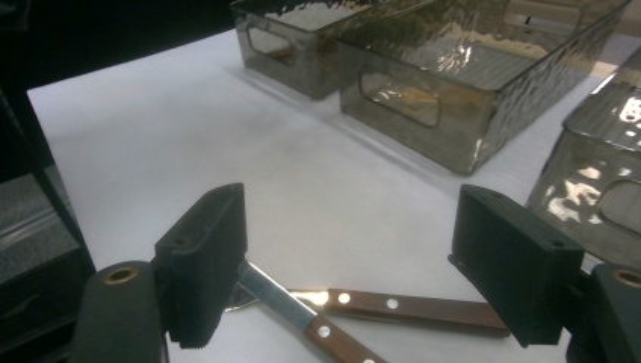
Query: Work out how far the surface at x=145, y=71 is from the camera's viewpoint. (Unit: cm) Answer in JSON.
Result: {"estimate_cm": 45.2}
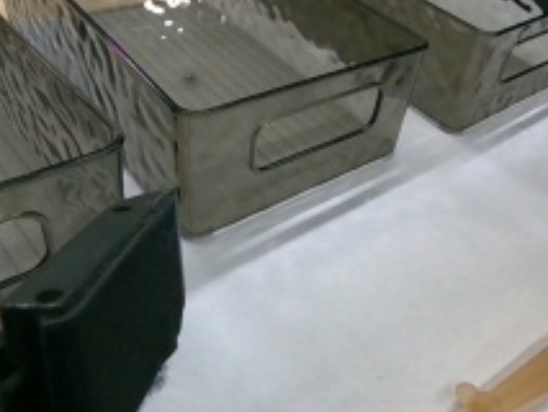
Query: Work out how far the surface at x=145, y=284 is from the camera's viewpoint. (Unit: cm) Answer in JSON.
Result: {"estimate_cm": 8.0}
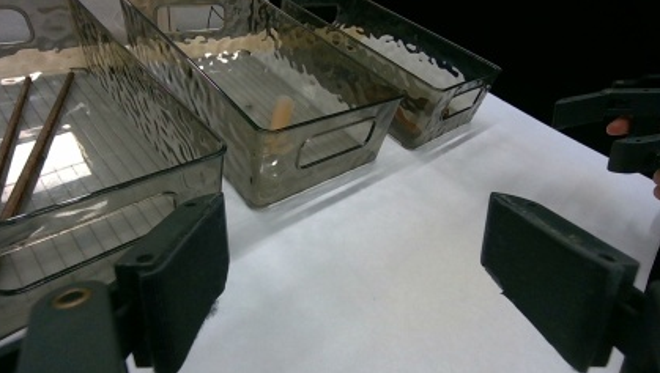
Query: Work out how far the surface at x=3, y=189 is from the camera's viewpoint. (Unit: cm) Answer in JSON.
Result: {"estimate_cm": 22.8}
